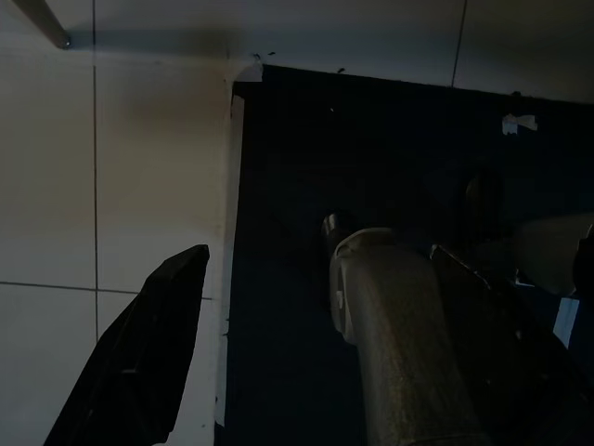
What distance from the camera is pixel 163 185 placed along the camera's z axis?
641mm

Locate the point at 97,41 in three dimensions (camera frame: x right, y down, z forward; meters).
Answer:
(-0.320, -0.285, 0.596)

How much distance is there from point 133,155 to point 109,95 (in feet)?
0.335

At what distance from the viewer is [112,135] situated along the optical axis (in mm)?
627

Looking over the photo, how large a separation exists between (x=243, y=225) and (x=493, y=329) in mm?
583

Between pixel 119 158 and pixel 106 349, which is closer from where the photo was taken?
pixel 106 349

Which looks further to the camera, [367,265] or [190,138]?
[190,138]

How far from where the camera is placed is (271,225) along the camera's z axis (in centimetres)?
64.3

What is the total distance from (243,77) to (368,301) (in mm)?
508

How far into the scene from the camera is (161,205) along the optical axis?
0.648 m

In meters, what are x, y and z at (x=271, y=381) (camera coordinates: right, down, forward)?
(-0.053, 0.296, 0.701)

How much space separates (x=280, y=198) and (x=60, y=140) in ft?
1.245

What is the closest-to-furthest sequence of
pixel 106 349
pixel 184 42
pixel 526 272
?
pixel 106 349 → pixel 526 272 → pixel 184 42

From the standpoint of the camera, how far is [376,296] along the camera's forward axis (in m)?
0.199

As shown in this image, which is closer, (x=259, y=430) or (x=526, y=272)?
(x=526, y=272)

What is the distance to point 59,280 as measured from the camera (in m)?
0.680

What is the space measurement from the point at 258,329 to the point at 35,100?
0.533 m

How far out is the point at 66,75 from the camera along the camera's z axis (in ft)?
1.991

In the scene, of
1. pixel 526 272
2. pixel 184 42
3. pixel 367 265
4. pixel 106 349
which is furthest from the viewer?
pixel 184 42

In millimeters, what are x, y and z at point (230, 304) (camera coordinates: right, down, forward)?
(-123, 146, 674)

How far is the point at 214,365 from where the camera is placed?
2.285 feet

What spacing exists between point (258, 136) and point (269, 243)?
181 mm

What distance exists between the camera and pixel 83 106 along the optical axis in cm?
61.7
